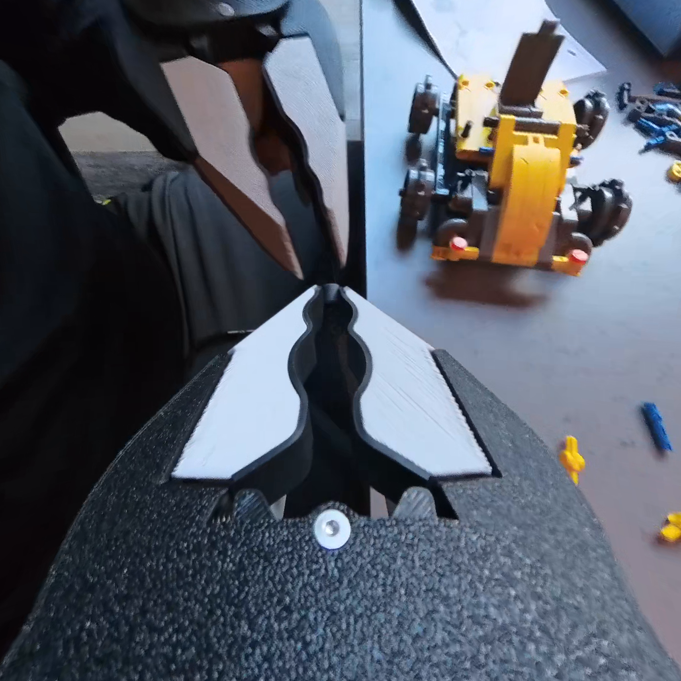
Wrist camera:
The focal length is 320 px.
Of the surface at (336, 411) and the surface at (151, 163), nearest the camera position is the surface at (336, 411).
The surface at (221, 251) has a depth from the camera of 29.8 centimetres.
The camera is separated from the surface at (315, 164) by 13.6 centimetres.
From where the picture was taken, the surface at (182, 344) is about 26.7 centimetres away.
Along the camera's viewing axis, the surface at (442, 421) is 7.7 centimetres out.
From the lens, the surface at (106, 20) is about 20.1 centimetres away.
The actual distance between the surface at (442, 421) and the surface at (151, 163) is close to 144.2 centimetres.
